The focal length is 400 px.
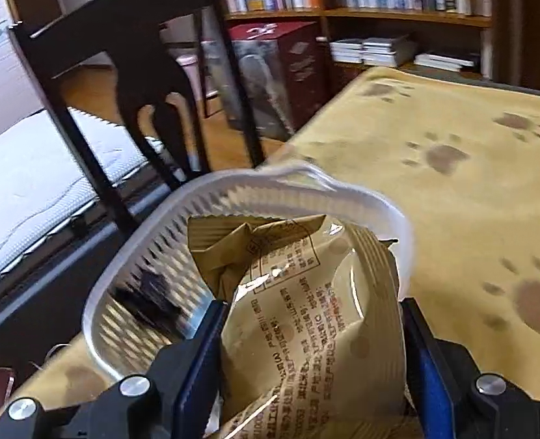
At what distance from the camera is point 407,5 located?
1.42 meters

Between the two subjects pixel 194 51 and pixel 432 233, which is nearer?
pixel 432 233

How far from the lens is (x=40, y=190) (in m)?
1.33

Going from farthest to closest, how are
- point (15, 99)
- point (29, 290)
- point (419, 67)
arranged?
point (15, 99) > point (419, 67) > point (29, 290)

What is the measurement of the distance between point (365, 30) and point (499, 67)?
688 mm

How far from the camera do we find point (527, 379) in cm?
19.0

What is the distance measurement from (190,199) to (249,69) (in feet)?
5.55

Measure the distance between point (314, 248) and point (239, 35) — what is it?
1936 mm

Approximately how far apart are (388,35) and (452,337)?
1780mm

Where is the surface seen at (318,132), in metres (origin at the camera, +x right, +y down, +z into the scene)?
(0.051, -0.093, 0.420)

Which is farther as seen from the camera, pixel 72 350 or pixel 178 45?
pixel 178 45

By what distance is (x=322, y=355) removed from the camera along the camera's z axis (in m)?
0.09

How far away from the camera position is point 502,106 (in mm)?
393

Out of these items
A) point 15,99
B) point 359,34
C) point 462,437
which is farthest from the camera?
point 15,99

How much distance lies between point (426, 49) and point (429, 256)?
1.66 meters

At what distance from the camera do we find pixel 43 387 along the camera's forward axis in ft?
0.81

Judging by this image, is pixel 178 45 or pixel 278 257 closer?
pixel 278 257

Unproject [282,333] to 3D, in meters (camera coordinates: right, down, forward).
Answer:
(0.003, 0.028, 0.096)

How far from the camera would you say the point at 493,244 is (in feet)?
0.88

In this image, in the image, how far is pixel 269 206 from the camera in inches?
11.07

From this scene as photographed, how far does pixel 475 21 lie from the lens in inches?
47.79

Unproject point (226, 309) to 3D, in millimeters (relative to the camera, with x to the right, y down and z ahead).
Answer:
(-13, 26, 111)

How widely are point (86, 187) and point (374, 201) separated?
1.22m
